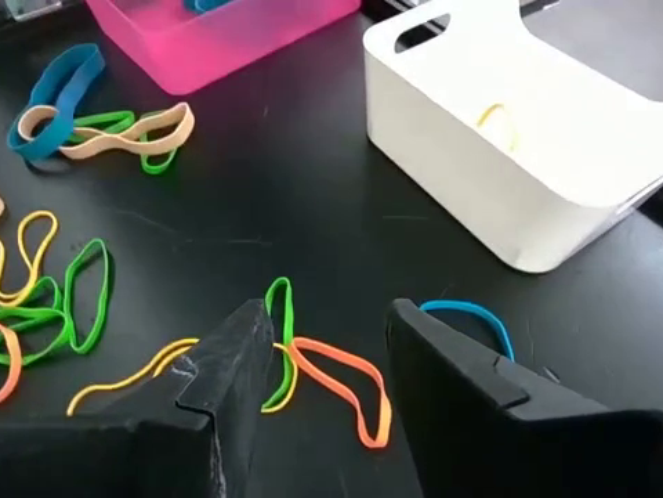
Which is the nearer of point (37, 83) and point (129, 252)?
point (129, 252)

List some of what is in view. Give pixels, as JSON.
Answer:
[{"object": "orange band", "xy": [336, 375]}, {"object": "green band", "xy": [278, 311]}, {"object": "yellow band", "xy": [129, 381]}]

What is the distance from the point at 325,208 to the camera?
1.076 feet

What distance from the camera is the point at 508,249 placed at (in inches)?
11.50

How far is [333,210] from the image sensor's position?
32.7 centimetres

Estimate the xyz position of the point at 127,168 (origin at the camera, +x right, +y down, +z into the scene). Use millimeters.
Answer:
(-164, -65, 347)

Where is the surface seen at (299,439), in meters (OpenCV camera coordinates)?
(-0.018, 0.101, 0.239)

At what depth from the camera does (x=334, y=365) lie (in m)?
0.261

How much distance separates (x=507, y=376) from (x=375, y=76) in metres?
0.278

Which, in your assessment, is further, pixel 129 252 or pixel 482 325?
pixel 129 252

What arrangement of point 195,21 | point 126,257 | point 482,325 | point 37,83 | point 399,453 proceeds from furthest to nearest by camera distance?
point 37,83 > point 195,21 > point 126,257 > point 482,325 > point 399,453

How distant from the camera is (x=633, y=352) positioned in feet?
0.895

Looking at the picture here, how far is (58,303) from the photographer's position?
274 millimetres

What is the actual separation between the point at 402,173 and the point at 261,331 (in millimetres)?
277

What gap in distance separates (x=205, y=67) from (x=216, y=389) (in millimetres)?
385

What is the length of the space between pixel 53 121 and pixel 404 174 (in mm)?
278

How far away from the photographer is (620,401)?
257mm

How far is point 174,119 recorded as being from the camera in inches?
14.35
